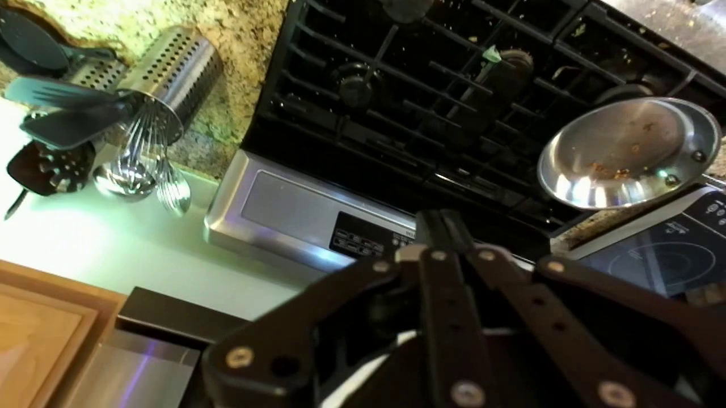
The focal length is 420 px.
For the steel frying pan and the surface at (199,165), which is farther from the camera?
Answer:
That's the surface at (199,165).
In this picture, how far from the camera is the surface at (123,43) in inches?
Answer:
30.2 inches, roughly.
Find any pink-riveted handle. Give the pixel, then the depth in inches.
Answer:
I'd need a view that shows the pink-riveted handle, and this one doesn't.
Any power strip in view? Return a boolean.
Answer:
false
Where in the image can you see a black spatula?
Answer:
(73,124)
